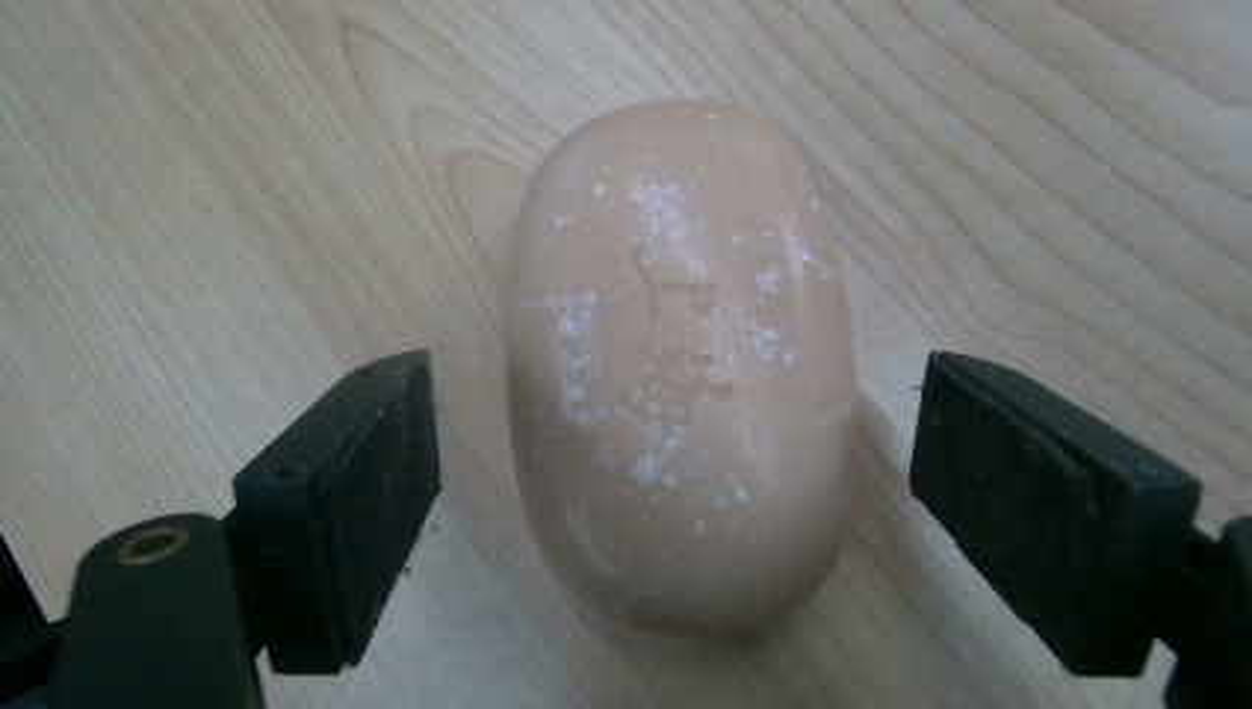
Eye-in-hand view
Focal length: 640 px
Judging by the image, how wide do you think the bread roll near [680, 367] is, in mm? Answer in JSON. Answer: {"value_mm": 56}
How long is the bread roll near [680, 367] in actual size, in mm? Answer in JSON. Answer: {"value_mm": 89}
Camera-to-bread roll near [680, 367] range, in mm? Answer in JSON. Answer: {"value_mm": 97}
